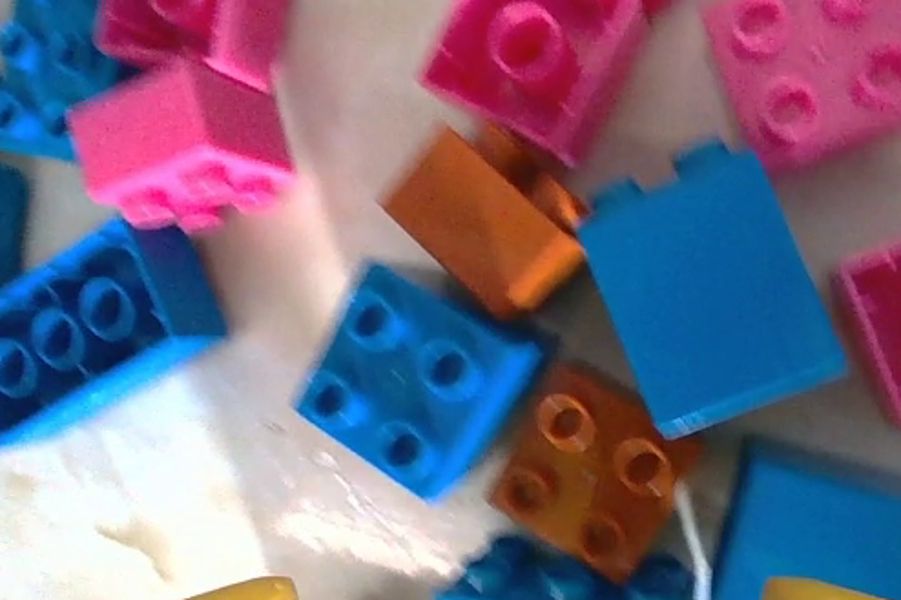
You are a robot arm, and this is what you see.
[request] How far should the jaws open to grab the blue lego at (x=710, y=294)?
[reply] 3.1 cm.
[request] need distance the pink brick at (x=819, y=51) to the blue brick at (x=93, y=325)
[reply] 16.0 cm.
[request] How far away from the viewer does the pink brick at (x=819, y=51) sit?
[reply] 12.0 cm.
